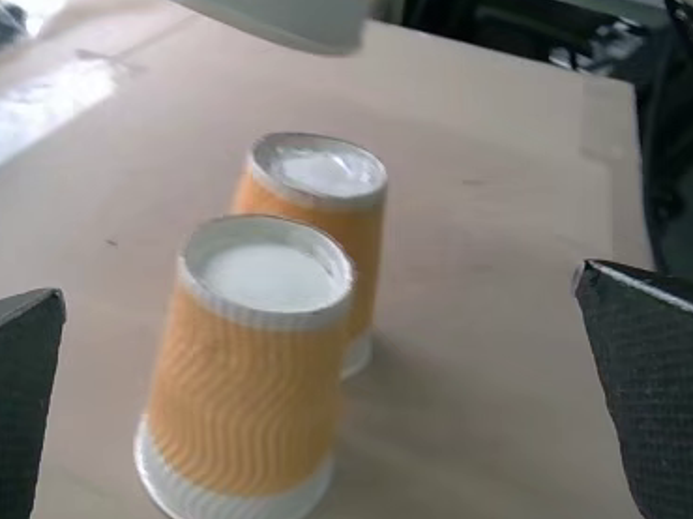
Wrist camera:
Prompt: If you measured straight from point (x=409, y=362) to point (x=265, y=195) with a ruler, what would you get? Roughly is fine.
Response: Approx. 11 cm

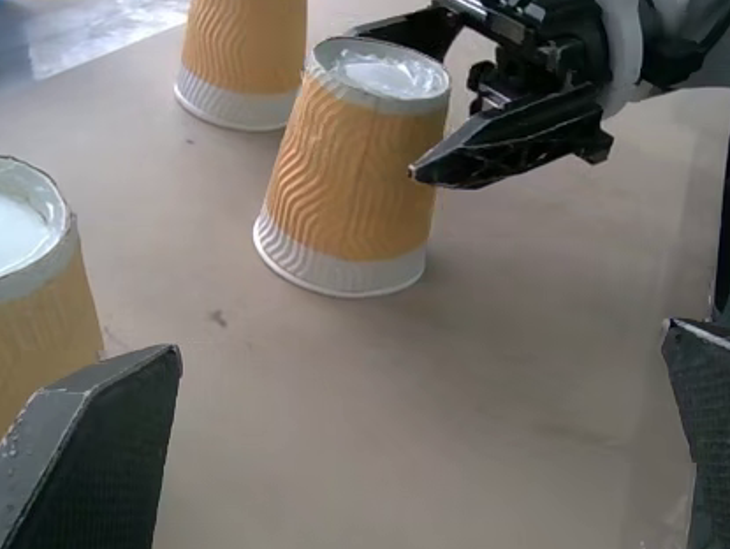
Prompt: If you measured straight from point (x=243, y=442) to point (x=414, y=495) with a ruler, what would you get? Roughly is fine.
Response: Approx. 6 cm

